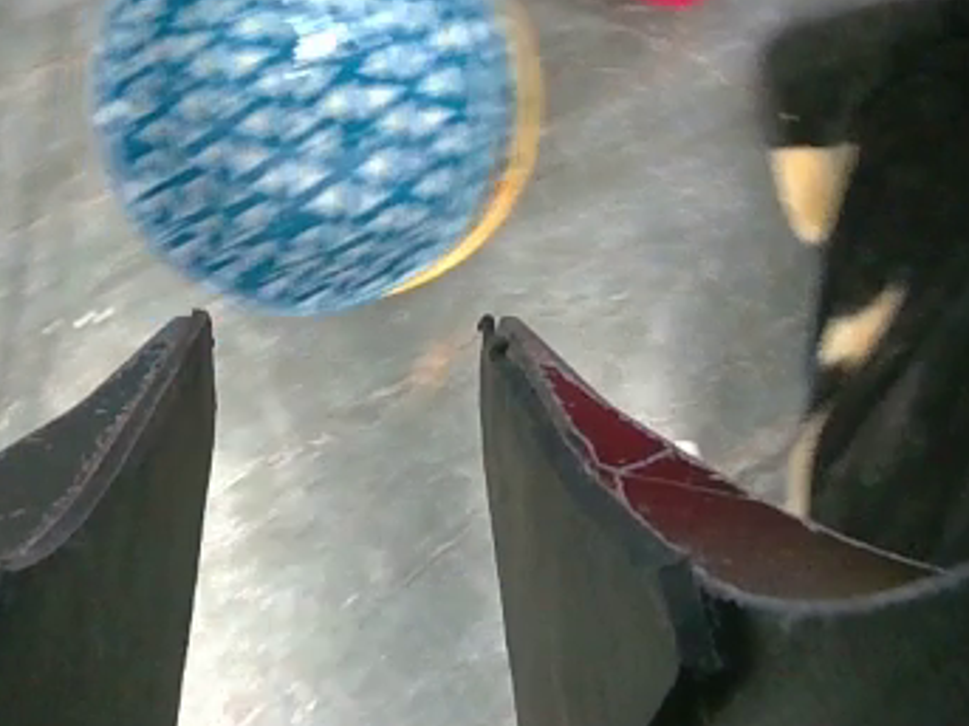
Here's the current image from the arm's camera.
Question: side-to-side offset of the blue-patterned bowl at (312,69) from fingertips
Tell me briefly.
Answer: I'd say 0.3 in left.

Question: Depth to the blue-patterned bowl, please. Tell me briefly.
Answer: Roughly 10.4 in from the viewpoint.

